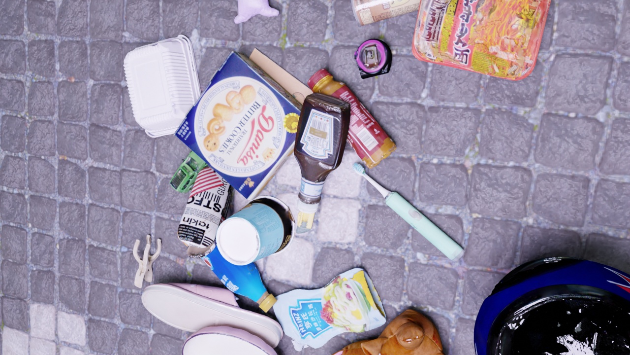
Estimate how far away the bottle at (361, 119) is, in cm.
72.6
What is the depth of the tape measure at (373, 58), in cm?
71.3
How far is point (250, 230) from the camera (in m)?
0.712
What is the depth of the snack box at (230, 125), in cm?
77.5
